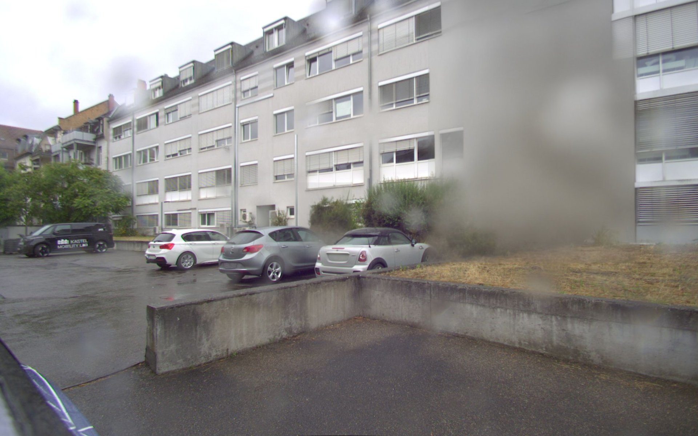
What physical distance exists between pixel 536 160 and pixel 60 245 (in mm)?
25615

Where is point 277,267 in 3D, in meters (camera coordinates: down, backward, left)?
(1.31, -9.63, 1.74)

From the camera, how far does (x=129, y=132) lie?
3673cm

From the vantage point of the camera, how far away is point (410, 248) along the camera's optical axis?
356 inches

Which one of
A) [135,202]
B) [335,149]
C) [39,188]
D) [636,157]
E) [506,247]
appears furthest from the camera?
[135,202]

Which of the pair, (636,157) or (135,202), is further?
(135,202)

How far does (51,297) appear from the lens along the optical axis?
27.3ft

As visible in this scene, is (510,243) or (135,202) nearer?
(510,243)

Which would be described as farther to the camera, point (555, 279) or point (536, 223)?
point (536, 223)

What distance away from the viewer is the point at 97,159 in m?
40.1

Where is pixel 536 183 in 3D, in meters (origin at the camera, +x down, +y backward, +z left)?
(-1.33, -14.99, -7.98)

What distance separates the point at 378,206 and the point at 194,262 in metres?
7.02

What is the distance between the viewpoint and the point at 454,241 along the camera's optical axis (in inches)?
506

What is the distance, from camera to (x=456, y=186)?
1696cm

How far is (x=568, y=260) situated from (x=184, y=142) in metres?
30.2

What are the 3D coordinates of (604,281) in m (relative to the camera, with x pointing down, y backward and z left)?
(0.86, -4.98, -3.58)

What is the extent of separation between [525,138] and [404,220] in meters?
6.69

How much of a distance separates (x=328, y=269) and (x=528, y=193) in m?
11.0

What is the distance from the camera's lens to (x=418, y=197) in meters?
13.1

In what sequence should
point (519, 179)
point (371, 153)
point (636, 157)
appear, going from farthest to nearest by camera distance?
point (371, 153)
point (519, 179)
point (636, 157)

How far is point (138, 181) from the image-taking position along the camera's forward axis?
3504cm

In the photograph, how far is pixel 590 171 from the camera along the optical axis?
1393 centimetres

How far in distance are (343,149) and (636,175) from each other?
43.6 ft
